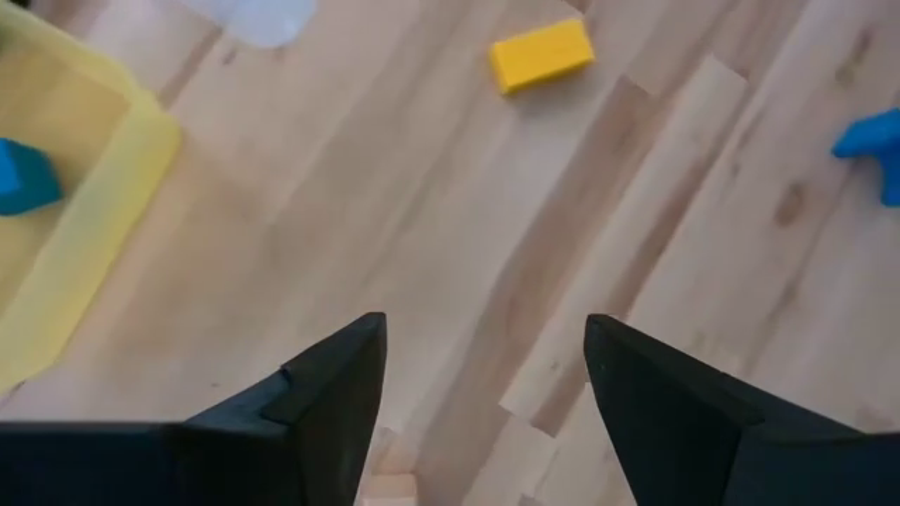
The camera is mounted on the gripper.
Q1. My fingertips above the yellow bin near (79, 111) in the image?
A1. No.

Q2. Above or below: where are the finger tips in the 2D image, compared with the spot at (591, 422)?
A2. Above.

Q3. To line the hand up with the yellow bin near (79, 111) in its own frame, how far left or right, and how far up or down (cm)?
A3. Left 22.7 centimeters; up 4.6 centimeters.

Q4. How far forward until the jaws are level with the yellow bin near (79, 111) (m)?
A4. Around 0.177 meters.

